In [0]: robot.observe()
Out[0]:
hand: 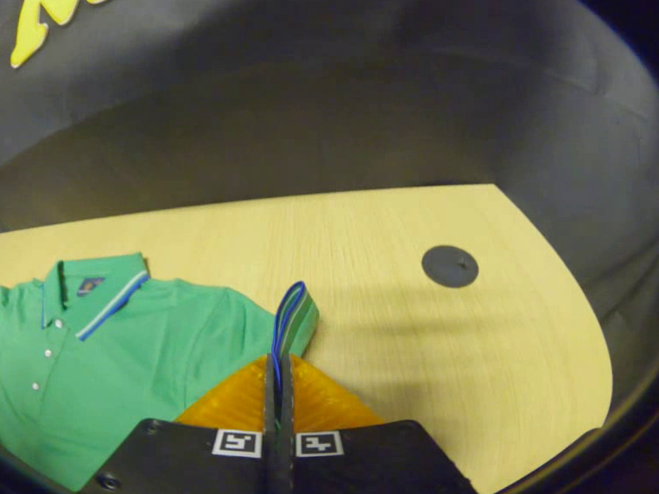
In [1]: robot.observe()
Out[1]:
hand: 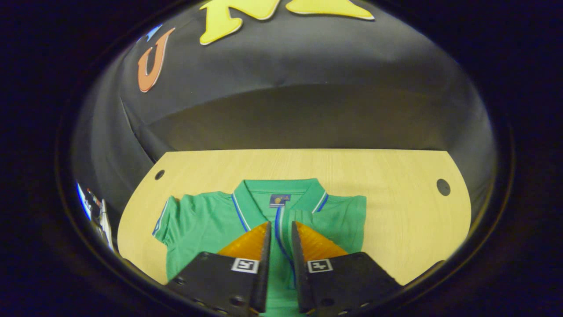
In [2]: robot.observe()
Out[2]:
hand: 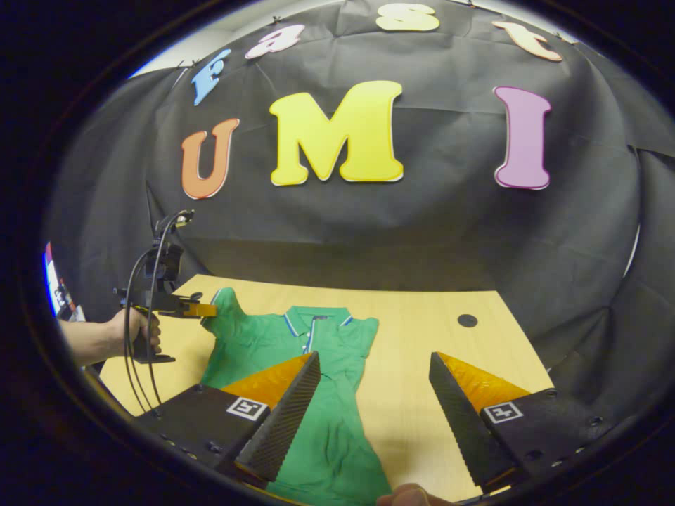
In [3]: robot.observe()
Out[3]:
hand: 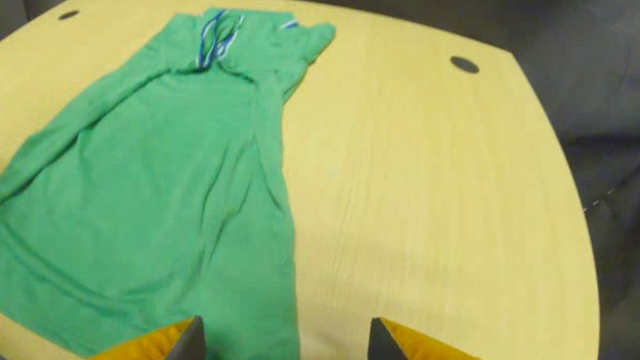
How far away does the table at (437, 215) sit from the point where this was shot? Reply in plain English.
The table at (437, 215) has a depth from the camera of 11.5 inches.
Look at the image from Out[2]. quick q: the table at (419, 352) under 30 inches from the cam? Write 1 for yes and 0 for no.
1
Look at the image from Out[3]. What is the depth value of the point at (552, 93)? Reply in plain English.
The camera sees the point at (552, 93) at a depth of 22.1 inches.
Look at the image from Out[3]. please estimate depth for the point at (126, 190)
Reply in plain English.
The point at (126, 190) is at a depth of 10.1 inches.
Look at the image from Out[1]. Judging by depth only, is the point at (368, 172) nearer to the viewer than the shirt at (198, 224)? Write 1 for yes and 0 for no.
0
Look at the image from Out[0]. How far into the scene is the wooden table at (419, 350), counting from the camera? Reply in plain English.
The range from the camera to the wooden table at (419, 350) is 6.6 inches.
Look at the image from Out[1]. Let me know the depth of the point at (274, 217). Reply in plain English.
The point at (274, 217) has a depth from the camera of 8.0 inches.
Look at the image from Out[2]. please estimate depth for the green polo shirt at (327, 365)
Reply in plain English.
The scene depth at the green polo shirt at (327, 365) is 15.0 inches.
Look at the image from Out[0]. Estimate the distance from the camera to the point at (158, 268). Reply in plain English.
The z-distance from the camera to the point at (158, 268) is 9.2 inches.
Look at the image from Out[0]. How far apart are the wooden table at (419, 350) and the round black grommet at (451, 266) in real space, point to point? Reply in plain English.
The distance from the wooden table at (419, 350) to the round black grommet at (451, 266) is 3.6 inches.
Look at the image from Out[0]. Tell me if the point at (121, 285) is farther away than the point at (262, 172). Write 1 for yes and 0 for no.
0
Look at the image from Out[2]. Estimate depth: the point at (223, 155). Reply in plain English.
From the lens, the point at (223, 155) is about 22.3 inches away.
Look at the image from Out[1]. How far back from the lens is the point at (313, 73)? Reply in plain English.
The point at (313, 73) has a depth from the camera of 6.9 inches.
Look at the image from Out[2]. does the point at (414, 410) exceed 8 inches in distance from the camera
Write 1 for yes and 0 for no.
1
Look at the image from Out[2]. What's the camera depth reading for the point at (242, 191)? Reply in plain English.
From where the picture was taken, the point at (242, 191) is about 23.2 inches away.
